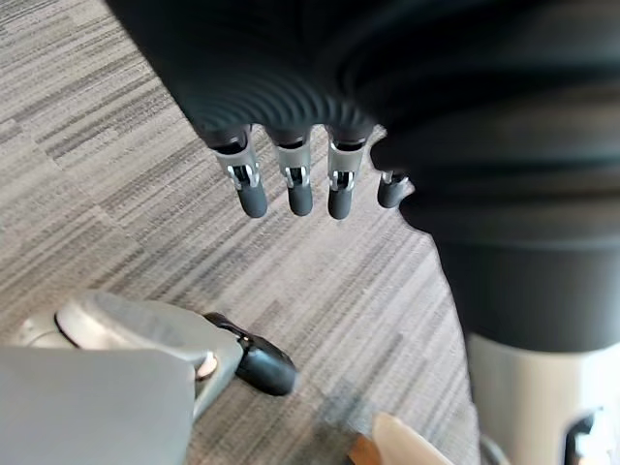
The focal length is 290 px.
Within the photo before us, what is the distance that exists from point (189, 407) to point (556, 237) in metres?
0.237

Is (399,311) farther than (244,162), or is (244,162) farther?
(399,311)

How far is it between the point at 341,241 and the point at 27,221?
0.511m

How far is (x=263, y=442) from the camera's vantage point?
46.7 cm

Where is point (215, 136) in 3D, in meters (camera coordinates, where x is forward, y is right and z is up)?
(0.103, -0.036, 0.037)

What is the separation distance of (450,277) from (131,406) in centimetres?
18.6

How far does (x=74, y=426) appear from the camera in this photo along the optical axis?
132mm

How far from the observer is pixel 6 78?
1.589ft

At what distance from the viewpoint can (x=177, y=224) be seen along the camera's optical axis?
510 millimetres

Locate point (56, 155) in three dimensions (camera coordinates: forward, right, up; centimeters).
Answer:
(48.0, -42.9, 14.2)

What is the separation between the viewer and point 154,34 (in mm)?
62

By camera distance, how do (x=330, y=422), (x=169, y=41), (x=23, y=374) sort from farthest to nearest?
(x=330, y=422) → (x=23, y=374) → (x=169, y=41)

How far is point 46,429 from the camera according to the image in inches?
4.83

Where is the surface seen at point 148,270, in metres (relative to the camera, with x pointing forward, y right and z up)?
(0.478, -0.276, -0.047)

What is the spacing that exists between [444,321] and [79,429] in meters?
0.581

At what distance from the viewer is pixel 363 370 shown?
52.6 centimetres

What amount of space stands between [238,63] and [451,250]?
0.210ft

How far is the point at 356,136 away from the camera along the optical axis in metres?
0.121

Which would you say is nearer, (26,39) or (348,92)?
(348,92)

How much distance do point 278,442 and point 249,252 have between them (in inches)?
12.43

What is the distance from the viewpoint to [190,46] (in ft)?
0.211

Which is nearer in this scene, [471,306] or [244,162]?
[471,306]

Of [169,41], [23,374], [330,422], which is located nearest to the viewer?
[169,41]
